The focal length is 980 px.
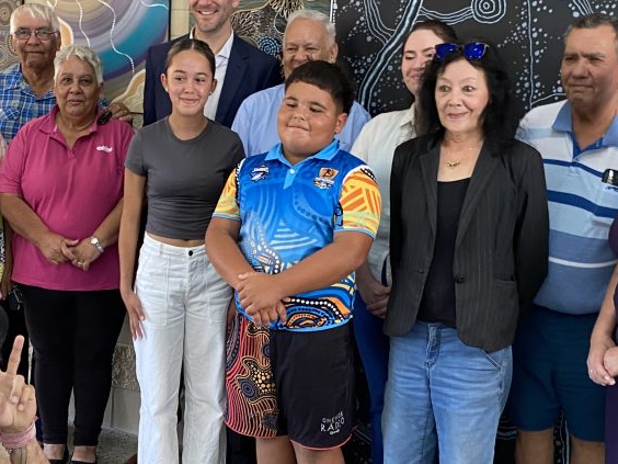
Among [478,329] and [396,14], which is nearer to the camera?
[478,329]

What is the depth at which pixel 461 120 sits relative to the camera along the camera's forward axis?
9.28 feet

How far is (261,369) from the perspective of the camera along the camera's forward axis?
3.00 metres

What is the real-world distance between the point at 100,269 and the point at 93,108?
2.01 ft

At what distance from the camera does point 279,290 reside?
9.22 ft

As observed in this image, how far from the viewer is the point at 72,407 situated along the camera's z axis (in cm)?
437

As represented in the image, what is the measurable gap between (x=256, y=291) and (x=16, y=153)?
137 cm

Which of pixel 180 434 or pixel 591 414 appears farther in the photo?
pixel 180 434

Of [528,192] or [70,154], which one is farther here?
[70,154]

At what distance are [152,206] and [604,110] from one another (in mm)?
1471

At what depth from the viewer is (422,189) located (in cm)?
289

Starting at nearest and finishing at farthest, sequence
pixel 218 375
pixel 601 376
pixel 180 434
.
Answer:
pixel 601 376, pixel 218 375, pixel 180 434

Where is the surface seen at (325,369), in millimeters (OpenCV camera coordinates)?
(50, 409, 2917)

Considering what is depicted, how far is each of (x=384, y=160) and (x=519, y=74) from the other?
0.60 meters

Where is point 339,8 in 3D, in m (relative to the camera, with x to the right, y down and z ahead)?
(0.11, -0.82, 3.68)

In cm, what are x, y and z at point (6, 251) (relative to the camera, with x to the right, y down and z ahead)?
(-122, 8, 386)

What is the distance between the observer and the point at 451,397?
288 centimetres

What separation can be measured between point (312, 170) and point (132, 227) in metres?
0.83

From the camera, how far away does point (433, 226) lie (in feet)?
9.40

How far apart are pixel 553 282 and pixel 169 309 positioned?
1.25m

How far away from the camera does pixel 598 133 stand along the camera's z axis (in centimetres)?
303

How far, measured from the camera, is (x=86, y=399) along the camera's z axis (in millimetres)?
3783

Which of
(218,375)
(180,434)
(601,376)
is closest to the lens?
(601,376)
